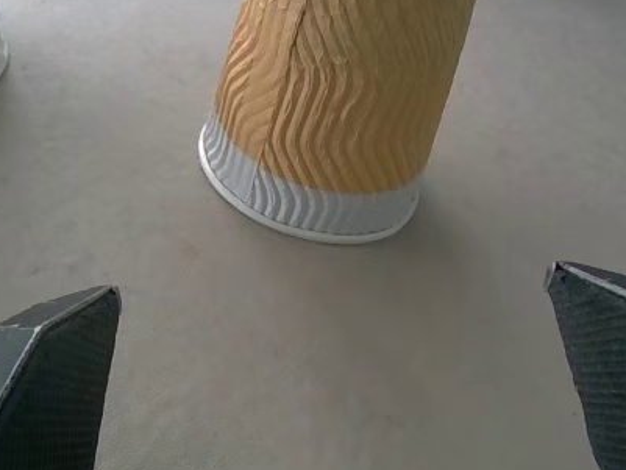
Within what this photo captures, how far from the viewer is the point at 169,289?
0.505ft

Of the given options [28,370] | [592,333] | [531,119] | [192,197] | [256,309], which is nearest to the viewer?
[28,370]

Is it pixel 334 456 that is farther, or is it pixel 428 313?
pixel 428 313

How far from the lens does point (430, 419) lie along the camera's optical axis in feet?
0.475

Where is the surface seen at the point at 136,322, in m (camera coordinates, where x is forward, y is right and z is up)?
(0.145, -0.042, -0.021)

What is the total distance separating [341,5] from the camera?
0.476 feet

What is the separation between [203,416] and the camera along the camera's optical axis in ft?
0.432

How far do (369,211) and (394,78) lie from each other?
0.042 meters

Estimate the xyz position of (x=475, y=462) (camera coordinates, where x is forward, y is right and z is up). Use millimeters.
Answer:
(139, 37, -52)

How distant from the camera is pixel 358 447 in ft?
0.444

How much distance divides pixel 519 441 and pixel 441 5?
10.4 cm

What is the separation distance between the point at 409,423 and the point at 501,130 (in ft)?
0.463

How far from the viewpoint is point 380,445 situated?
137 millimetres

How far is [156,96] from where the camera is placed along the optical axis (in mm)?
210

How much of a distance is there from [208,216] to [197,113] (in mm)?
49

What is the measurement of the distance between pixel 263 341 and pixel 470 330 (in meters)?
0.058

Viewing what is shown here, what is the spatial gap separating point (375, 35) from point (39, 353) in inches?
4.31

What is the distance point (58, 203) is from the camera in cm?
16.5

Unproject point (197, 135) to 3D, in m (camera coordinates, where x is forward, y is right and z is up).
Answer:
(0.201, -0.038, 0.032)

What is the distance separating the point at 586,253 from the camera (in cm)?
20.3

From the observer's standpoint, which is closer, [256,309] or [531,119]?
[256,309]

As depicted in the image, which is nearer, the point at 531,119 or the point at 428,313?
the point at 428,313

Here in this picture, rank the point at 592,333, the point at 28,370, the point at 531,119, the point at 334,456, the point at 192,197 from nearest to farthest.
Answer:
the point at 28,370
the point at 592,333
the point at 334,456
the point at 192,197
the point at 531,119
